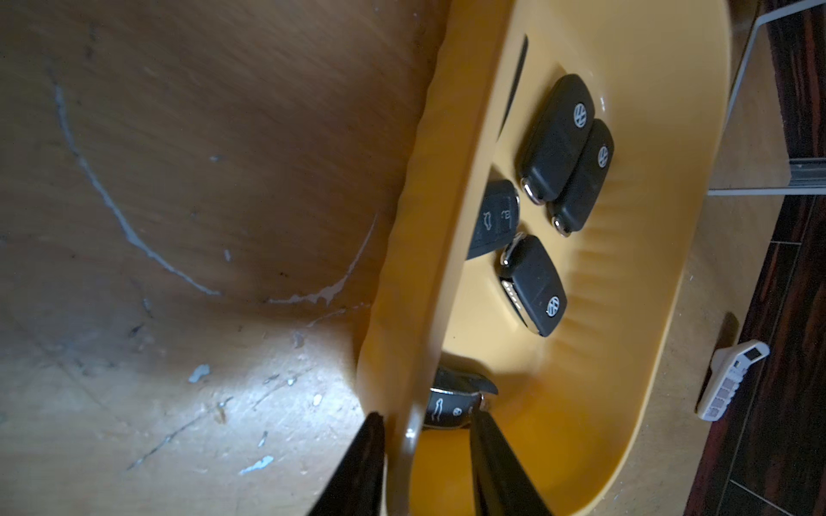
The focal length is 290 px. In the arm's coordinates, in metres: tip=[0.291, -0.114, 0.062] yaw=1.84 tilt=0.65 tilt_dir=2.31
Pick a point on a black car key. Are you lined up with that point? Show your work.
Black car key: at (546, 164)
Going straight down, the gripper lands at: (363, 358)
Error right in the image ≈ 0.104 m
Error up in the image ≈ 0.087 m
Image right, in the arm's axes = (cos(yaw), sin(yaw)) = (cos(1.84), sin(1.84)) = (-0.266, 0.964)
Image up, in the arm's axes = (-sin(yaw), cos(yaw)) = (-0.964, -0.266)
Move = error right × image right + error up × image up = 0.104 × (-0.266, 0.964) + 0.087 × (-0.964, -0.266) = (-0.112, 0.077) m
Goal = tip + move = (0.291, -0.114) + (-0.112, 0.077) = (0.179, -0.037) m
Length of the move = √((-0.112)² + 0.077²) = 0.136 m
Lined up (within 0.02 m)? 0.136 ≥ 0.02, so no
